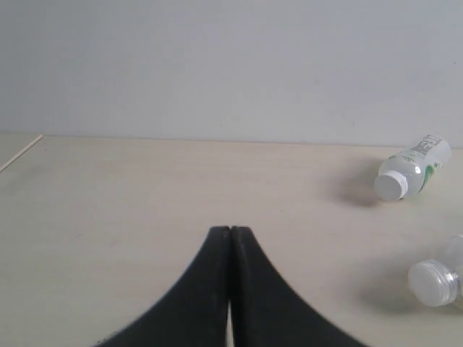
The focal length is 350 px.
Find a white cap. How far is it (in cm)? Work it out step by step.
Pixel: (391, 184)
Opposite edges: (391, 170), (391, 200)
Apparent size = 200 - 170 = 30 px
Actual size ≈ 4.1 cm
Distance = focal length × actual size / apparent size = 350 × 4.1 / 30 = 47.8 cm
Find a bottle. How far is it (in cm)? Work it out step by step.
Pixel: (404, 173)
Opposite edges: (402, 151), (423, 187)
Apparent size = √((423 - 402)² + (187 - 151)²) = 42 px
Actual size ≈ 5.8 cm
Distance = focal length × actual size / apparent size = 350 × 5.8 / 42 = 48.3 cm
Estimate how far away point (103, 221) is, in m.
0.471
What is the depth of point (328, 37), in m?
0.606
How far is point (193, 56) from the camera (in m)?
0.627
